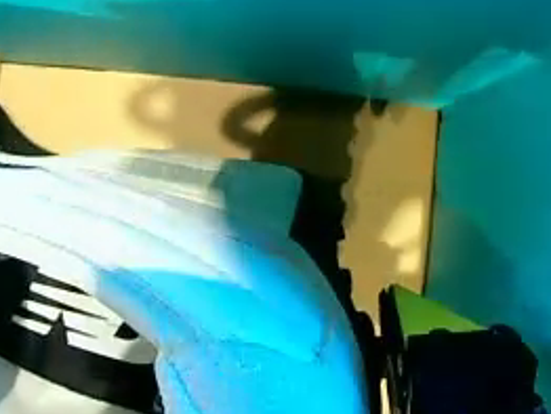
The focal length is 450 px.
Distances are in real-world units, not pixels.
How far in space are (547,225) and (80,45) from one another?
6.03 inches

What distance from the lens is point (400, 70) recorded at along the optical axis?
12.6cm

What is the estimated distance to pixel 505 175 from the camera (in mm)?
110

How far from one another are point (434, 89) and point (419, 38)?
0.169 feet

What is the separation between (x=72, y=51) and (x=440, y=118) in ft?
0.497

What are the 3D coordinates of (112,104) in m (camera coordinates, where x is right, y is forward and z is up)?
(-0.073, 0.183, 0.042)

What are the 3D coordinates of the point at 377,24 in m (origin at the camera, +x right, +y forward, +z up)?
(0.022, 0.091, 0.040)

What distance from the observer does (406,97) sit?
6.29 inches

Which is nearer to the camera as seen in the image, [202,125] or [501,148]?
[501,148]

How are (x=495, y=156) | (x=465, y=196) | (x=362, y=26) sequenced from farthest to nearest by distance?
1. (x=465, y=196)
2. (x=495, y=156)
3. (x=362, y=26)

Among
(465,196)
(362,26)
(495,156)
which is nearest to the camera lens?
(362,26)

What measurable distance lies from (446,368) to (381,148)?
114 millimetres

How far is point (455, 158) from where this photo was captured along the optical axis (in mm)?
153

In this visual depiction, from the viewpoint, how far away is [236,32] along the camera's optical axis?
11.0 centimetres

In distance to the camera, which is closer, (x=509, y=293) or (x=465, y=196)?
(x=509, y=293)

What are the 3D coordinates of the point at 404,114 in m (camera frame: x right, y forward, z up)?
(0.053, 0.174, 0.038)

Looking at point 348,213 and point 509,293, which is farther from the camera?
point 348,213

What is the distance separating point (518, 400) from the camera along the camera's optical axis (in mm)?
68

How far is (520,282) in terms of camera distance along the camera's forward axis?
0.322 feet

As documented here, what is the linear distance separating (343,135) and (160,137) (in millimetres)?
77

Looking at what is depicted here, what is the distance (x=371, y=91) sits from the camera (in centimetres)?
15.9

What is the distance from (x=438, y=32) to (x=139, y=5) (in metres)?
0.072

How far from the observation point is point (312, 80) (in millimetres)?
154
